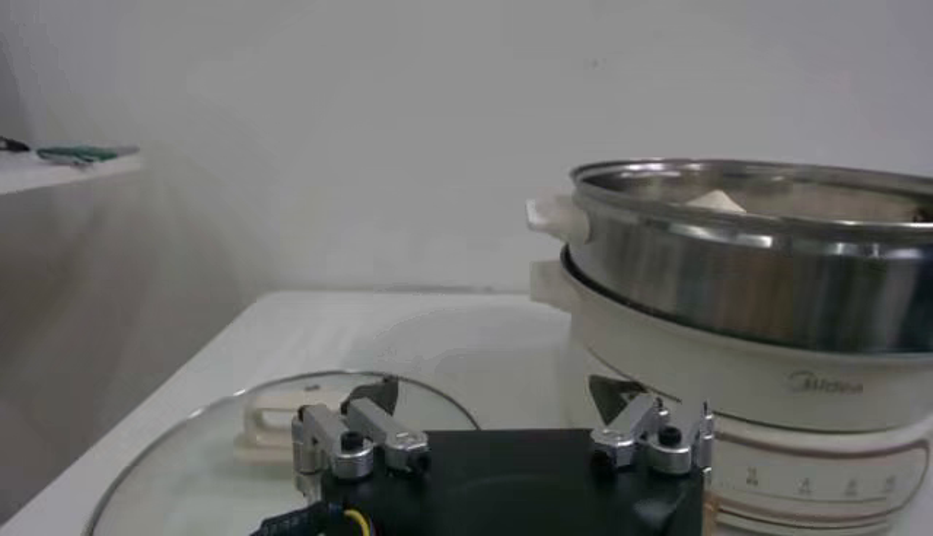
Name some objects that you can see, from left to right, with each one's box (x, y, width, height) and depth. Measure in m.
- green object: [36, 146, 102, 22], 0.498 m
- glass pot lid: [85, 371, 393, 165], 0.378 m
- white electric cooker: [528, 160, 405, 376], 0.261 m
- stainless steel steamer pot: [561, 159, 372, 199], 0.251 m
- white food piece: [687, 189, 59, 24], 0.433 m

